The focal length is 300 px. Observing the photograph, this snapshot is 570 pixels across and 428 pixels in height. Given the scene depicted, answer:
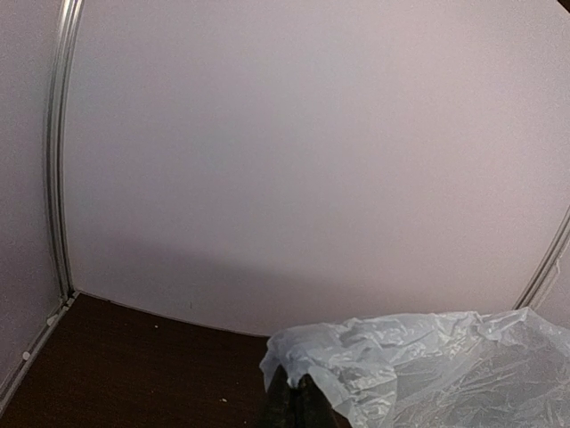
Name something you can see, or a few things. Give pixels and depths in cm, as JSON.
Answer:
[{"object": "frame post", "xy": [58, 152], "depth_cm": 43.4}]

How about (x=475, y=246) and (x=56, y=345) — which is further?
(x=475, y=246)

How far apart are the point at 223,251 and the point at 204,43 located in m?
0.367

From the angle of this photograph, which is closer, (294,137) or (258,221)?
(294,137)

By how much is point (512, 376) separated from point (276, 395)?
29.9cm

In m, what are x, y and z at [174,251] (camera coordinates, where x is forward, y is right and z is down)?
(0.541, -0.226, 0.052)

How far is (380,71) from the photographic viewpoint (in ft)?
1.426

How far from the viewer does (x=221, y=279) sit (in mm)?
573

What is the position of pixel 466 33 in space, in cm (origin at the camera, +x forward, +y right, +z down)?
(40.0, 31.0, -33.9)

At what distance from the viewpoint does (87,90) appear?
407 millimetres

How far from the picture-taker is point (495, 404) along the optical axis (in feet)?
0.677

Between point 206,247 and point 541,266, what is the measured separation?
2.872ft

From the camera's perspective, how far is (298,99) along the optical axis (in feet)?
1.474

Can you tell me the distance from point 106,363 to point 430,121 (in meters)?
0.727

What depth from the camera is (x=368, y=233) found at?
55.4 centimetres

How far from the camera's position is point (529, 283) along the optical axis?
66.6 cm

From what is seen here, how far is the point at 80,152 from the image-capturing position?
1.475 ft
